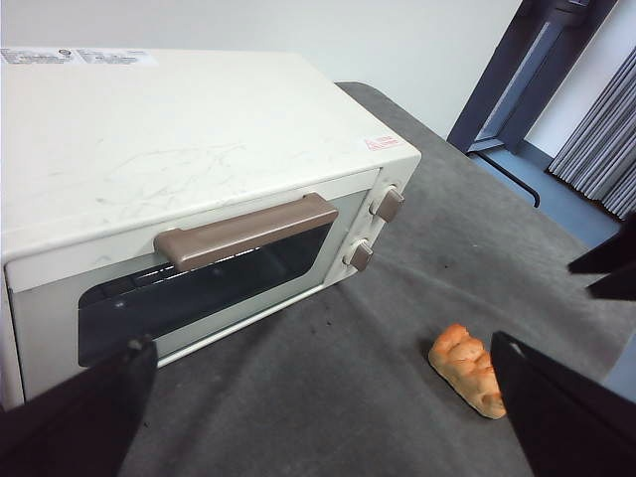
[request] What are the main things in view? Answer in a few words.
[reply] A white oven, a piece of bread, a dark grey surface
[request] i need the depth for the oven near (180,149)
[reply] 308 mm
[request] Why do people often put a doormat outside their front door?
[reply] It lets people wipe dirt and water off their shoes before going inside.
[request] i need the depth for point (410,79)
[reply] 1255 mm
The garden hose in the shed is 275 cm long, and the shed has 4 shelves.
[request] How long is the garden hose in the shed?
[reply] The garden hose is 275 cm long.
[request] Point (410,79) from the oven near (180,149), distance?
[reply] 1075 mm
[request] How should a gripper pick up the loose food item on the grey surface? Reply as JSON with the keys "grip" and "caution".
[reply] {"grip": "close the fingers gently across its narrower sides", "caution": "do not squeeze hard, as it may be soft and get crushed"}
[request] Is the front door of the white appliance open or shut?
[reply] The front door is shut.
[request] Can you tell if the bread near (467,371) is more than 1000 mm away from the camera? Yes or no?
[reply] no
